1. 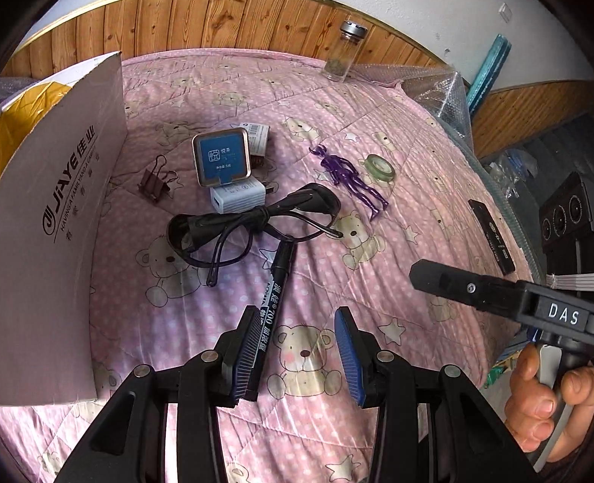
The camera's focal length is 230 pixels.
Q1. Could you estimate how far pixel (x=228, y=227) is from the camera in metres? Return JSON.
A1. {"value_m": 0.169}

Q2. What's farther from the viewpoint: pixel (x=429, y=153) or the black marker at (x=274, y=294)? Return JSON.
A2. {"value": "pixel (x=429, y=153)"}

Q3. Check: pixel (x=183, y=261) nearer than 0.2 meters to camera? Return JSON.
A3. {"value": true}

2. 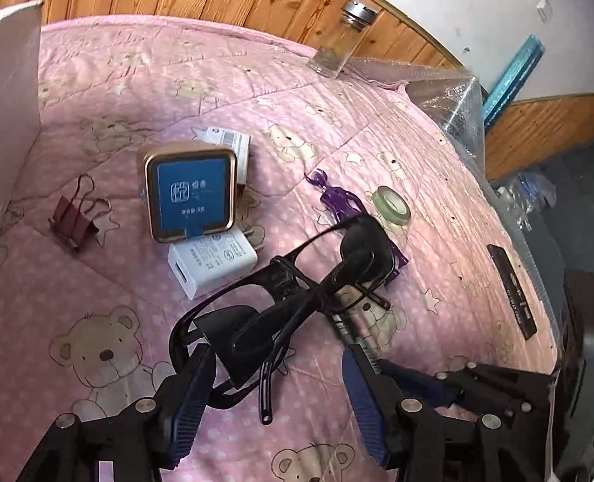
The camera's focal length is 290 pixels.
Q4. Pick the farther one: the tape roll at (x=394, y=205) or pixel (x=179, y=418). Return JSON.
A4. {"value": "tape roll at (x=394, y=205)"}

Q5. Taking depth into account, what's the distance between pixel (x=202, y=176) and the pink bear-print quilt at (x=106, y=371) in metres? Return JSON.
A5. {"value_m": 0.108}

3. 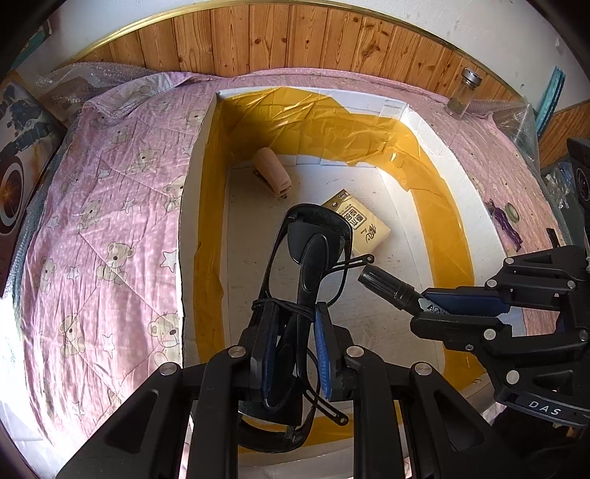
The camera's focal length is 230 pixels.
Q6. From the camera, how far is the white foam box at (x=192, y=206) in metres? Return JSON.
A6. {"value_m": 0.138}

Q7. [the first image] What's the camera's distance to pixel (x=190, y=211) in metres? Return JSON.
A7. {"value_m": 0.194}

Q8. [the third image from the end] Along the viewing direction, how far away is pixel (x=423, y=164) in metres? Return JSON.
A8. {"value_m": 0.384}

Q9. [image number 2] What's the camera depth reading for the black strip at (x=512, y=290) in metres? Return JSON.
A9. {"value_m": 0.375}

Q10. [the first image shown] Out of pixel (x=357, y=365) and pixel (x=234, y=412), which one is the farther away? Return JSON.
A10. {"value": "pixel (x=234, y=412)"}

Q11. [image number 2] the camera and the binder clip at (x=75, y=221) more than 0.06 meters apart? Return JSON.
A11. {"value": true}

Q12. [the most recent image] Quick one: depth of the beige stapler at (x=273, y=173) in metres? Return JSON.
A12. {"value_m": 0.251}

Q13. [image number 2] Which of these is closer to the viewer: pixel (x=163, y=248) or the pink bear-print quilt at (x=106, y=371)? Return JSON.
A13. {"value": "pink bear-print quilt at (x=106, y=371)"}

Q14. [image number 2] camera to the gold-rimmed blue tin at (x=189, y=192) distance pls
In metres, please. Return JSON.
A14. {"value_m": 0.135}

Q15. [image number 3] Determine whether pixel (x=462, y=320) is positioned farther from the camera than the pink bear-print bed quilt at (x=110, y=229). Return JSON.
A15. {"value": false}

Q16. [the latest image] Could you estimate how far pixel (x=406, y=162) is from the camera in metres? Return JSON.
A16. {"value_m": 0.247}

